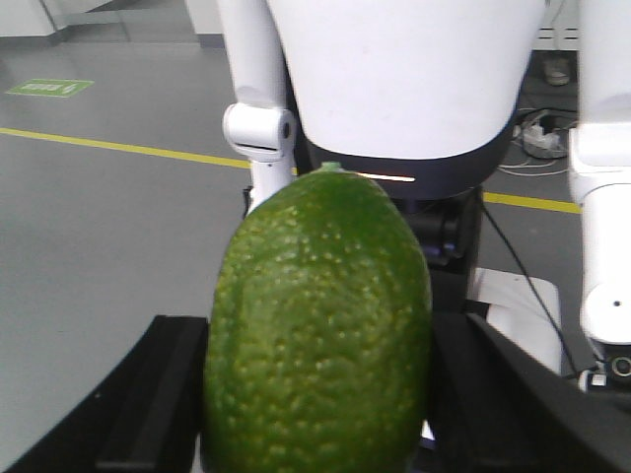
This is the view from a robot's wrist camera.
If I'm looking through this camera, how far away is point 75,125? 10.4 feet
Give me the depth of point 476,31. 1.5 feet
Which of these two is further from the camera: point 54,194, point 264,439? Point 54,194
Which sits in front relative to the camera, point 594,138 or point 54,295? Point 594,138
